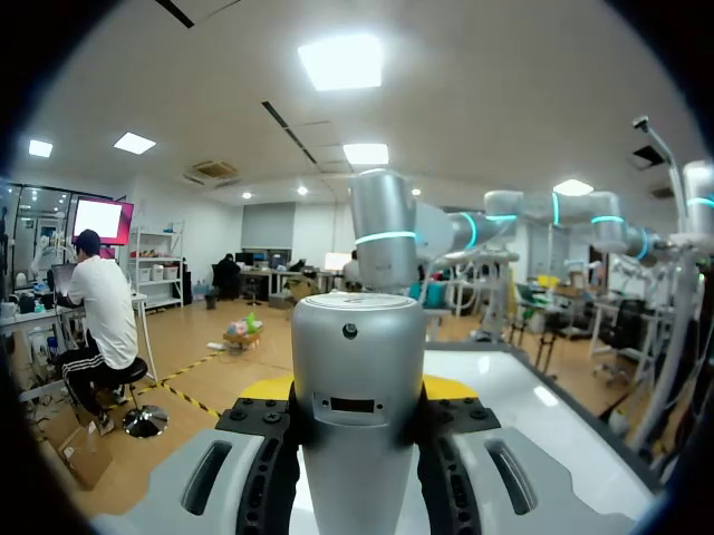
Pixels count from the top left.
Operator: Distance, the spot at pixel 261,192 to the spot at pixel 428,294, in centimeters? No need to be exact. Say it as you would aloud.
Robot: four hundred forty centimetres
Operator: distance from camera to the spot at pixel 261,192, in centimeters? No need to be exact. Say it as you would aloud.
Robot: four hundred fifty-seven centimetres
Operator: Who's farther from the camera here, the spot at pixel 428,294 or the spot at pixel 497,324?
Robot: the spot at pixel 497,324
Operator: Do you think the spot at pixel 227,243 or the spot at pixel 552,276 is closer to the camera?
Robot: the spot at pixel 552,276
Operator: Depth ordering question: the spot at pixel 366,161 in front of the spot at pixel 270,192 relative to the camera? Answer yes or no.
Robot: yes
